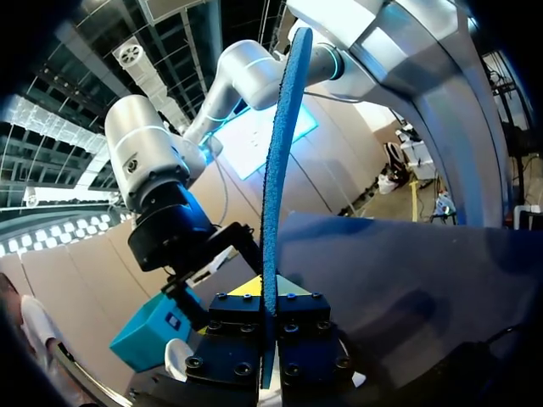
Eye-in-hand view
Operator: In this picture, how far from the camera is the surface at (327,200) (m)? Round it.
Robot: 2.26 metres
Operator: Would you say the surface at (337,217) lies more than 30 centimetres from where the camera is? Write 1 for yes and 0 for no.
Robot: 1
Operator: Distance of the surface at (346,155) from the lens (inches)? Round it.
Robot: 90 inches
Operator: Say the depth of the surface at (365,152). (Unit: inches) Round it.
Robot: 94 inches
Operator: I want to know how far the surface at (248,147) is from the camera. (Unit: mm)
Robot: 1880 millimetres
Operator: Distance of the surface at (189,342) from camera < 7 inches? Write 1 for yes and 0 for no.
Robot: 0
